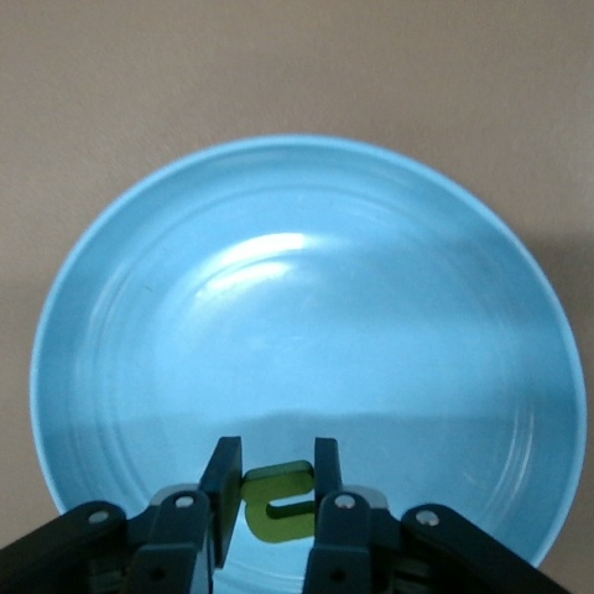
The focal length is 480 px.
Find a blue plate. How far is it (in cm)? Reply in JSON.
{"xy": [281, 291], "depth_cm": 18.6}
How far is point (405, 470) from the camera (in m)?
0.190
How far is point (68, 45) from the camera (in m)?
0.188
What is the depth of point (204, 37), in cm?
18.1
